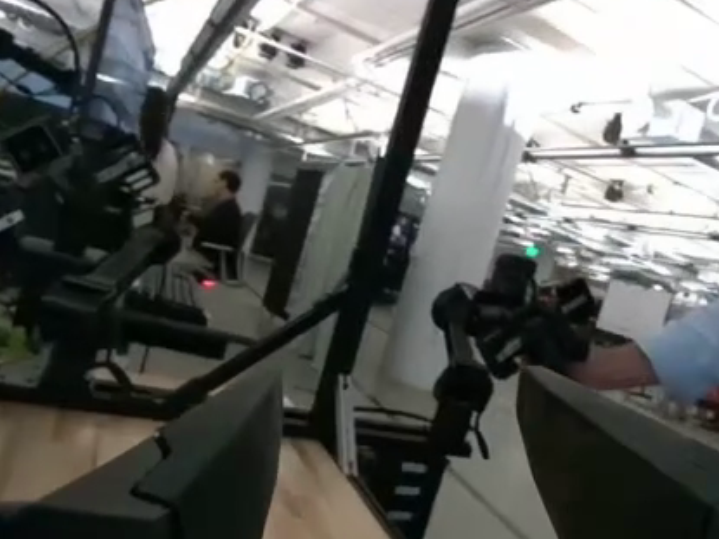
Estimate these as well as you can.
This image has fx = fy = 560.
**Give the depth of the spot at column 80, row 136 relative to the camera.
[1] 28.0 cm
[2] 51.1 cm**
[2] 51.1 cm

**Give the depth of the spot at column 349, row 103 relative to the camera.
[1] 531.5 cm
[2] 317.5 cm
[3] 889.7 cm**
[1] 531.5 cm

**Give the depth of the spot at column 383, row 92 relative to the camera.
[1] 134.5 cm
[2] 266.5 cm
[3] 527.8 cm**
[3] 527.8 cm

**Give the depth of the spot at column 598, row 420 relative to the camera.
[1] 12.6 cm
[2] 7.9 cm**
[2] 7.9 cm

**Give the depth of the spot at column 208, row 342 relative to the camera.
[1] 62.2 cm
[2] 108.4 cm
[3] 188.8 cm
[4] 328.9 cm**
[2] 108.4 cm

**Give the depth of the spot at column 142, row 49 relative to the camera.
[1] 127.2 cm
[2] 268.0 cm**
[1] 127.2 cm

